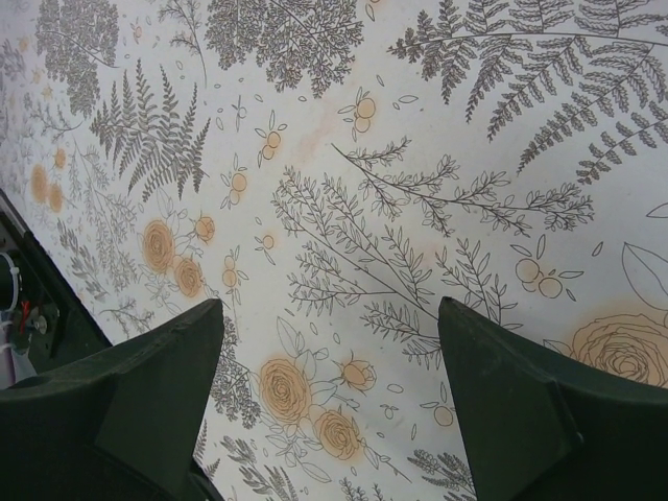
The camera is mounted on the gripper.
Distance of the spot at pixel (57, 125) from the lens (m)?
Approx. 0.385 m
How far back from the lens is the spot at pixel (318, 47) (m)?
Approx. 0.212 m
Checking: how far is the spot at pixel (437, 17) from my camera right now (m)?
Approx. 0.176 m
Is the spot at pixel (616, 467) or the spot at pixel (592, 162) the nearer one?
The spot at pixel (616, 467)
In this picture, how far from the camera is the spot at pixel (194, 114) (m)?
Approx. 0.272 m
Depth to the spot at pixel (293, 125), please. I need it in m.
Approx. 0.225 m
